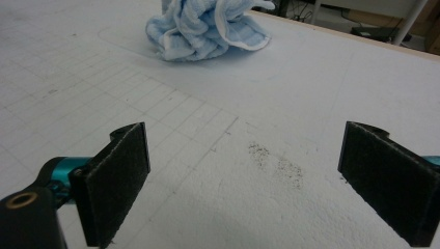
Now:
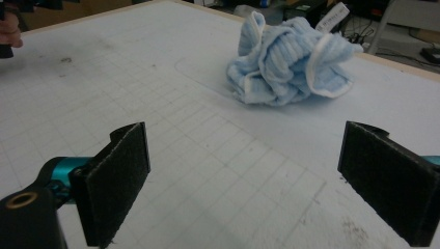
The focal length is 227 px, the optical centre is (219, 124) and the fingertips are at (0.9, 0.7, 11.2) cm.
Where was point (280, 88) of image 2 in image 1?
[196, 40]
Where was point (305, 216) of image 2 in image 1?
[216, 145]
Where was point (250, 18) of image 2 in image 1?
out of view
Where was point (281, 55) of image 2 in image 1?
[191, 5]
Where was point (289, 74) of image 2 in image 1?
[201, 24]
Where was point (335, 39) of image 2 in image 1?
out of view
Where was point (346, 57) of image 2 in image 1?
[249, 4]
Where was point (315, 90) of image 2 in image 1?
[230, 41]
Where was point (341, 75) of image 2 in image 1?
[260, 32]
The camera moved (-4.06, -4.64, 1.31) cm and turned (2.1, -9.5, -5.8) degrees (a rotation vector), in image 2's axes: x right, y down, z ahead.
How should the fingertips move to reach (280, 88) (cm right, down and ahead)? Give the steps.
Same point in image 1: (196, 40)
Lens distortion: small
With the camera's turn undone = (196, 40) rotated by (-2.1, 9.5, 5.8) degrees = (242, 49)
Shift in y = 49 − 88 = -39 px
Pixels from centre = 49 − 124 = -75 px
Depth = (focal length × move down − pixels from centre × move ahead) / shift = (227 × (-4.64) − (-75) × 1.31) / (-39) = (-1053.28 − (-98.25)) / (-39) = -955.03 / (-39) = 24.5 cm
Right of the camera = (x − centre x) × depth / focal length = (280 − 219) × 24.5 / 227 = 6.6 cm
Down from the camera = (y − centre y) × depth / focal length = (88 − 124) × 24.5 / 227 = -3.9 cm
Offset = (right, down, depth) − fingertips = (6.6, -3.9, 24.5) − (0.9, 0.7, 11.2) = (5.7, -4.6, 13.3) cm
Between the fingers? no
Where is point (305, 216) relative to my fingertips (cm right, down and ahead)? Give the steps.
Same point in image 1: (216, 145)
Lens distortion: small
With the camera's turn undone = (216, 145) rotated by (-2.1, 9.5, 5.8) degrees = (251, 155)
Shift in y = 155 − 216 = -61 px
Pixels from centre = 155 − 124 = 31 px
Depth = (focal length × move down − pixels from centre × move ahead) / shift = (227 × (-4.64) − 31 × 1.31) / (-61) = (-1053.28 − 40.61) / (-61) = -1093.89 / (-61) = 17.9 cm
Right of the camera = (x − centre x) × depth / focal length = (305 − 219) × 17.9 / 227 = 6.8 cm
Down from the camera = (y − centre y) × depth / focal length = (216 − 124) × 17.9 / 227 = 7.3 cm
Offset = (right, down, depth) − fingertips = (6.8, 7.3, 17.9) − (0.9, 0.7, 11.2) = (5.9, 6.6, 6.7) cm
Between the fingers? no
